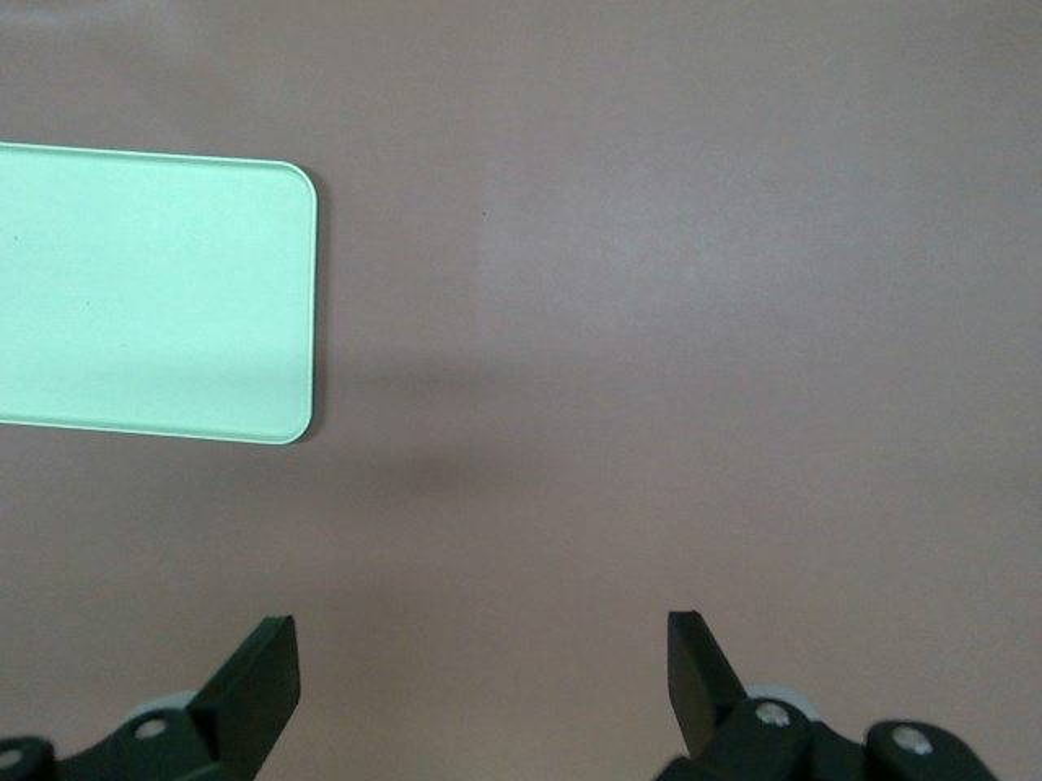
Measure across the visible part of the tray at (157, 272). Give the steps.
Actual size ≈ 26.8 cm
Edge pixels: (145, 433), (164, 156)
Apparent size = √((164 - 145)² + (433 - 156)²) = 278 px
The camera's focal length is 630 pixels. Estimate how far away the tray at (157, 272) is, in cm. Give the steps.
Depth = focal length · actual size / apparent size = 630 · 26.8 / 278 = 60.7 cm
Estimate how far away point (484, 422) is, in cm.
61.1
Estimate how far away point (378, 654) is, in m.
0.652
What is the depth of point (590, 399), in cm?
60.4
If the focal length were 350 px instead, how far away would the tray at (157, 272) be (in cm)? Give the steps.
Depth = focal length · actual size / apparent size = 350 · 26.8 / 278 = 33.7 cm
